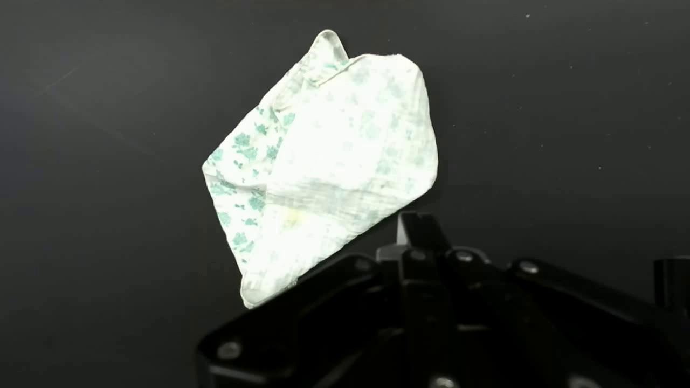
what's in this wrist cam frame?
A thin, patterned cloth lies partly folded on a dark flat surface, with a black gripper at the bottom of the view.
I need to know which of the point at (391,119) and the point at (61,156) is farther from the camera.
The point at (61,156)
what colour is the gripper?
black
